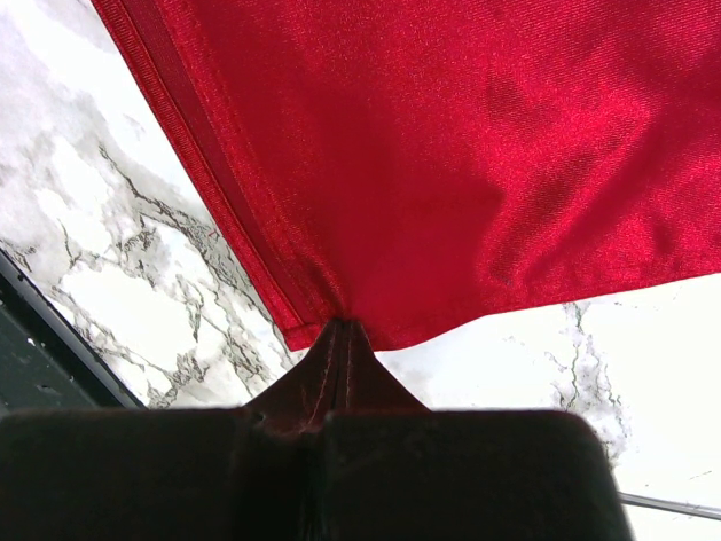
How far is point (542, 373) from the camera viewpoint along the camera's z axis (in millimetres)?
190

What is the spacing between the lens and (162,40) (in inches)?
4.78

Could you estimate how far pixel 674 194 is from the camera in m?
0.140

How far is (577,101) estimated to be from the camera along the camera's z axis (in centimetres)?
12.8

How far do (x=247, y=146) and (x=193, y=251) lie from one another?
4.5 centimetres

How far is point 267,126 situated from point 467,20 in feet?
0.208

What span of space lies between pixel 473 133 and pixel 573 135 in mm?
30

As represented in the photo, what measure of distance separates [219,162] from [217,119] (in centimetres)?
1.3

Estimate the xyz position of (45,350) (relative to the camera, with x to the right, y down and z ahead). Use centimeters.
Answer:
(-13.9, 3.5, 19.7)

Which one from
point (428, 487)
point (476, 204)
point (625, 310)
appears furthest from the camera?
point (625, 310)

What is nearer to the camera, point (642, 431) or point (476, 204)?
point (476, 204)

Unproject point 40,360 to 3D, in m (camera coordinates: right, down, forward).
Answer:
(-0.144, 0.040, 0.201)

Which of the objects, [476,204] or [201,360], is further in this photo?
[201,360]

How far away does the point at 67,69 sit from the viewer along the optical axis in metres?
0.126

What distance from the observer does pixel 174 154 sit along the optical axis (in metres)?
0.140

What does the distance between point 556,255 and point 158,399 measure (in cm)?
18.6

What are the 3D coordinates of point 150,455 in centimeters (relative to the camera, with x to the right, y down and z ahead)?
(-1.5, 1.3, 3.2)

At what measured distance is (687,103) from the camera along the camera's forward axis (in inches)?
4.94

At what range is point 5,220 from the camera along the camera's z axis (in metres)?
0.157

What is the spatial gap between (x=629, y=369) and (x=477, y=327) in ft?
0.233

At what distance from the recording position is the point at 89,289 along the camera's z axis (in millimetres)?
174

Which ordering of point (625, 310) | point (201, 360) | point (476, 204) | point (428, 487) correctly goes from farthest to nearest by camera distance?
point (201, 360), point (625, 310), point (476, 204), point (428, 487)

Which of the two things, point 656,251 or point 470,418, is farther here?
point 656,251
